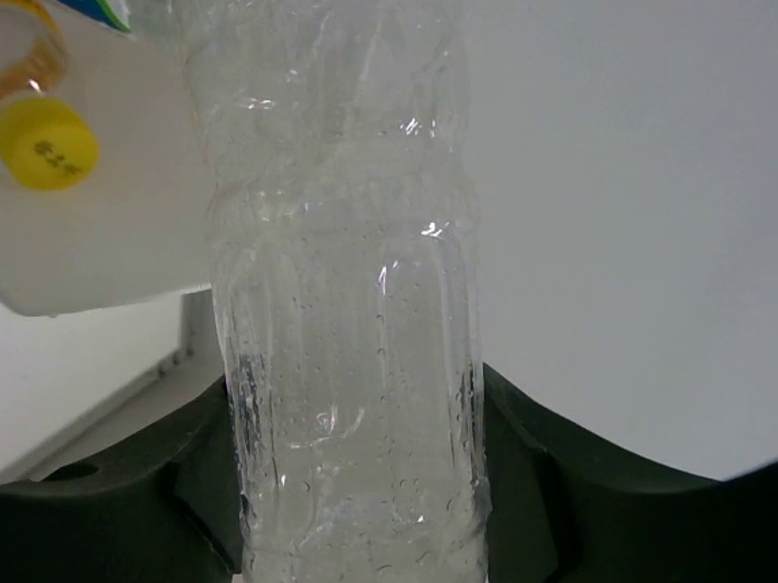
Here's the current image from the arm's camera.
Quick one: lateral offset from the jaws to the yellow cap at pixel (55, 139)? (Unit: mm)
left 113 millimeters
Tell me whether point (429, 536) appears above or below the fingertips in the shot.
below
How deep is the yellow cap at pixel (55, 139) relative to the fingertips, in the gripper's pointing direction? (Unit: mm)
about 88 millimeters
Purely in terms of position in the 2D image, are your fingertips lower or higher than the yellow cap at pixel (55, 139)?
lower
